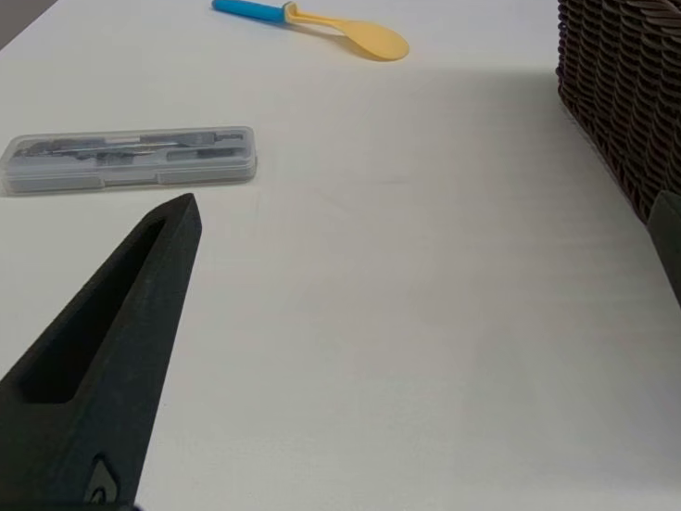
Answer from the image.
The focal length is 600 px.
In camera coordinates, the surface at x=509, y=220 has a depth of 30 centimeters.
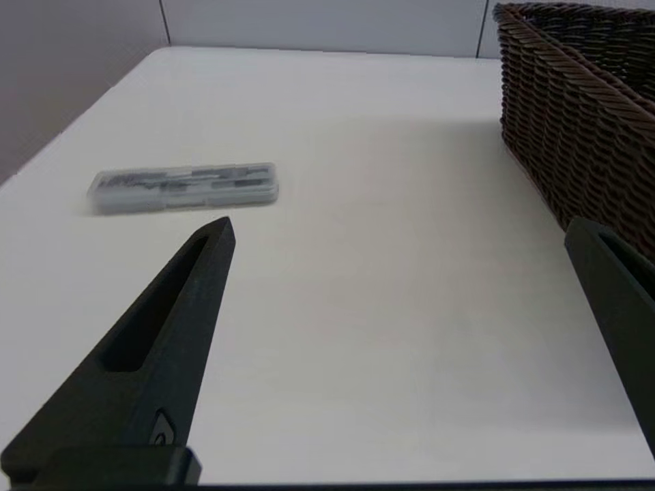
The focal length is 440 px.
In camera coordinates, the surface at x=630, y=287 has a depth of 8 centimeters.
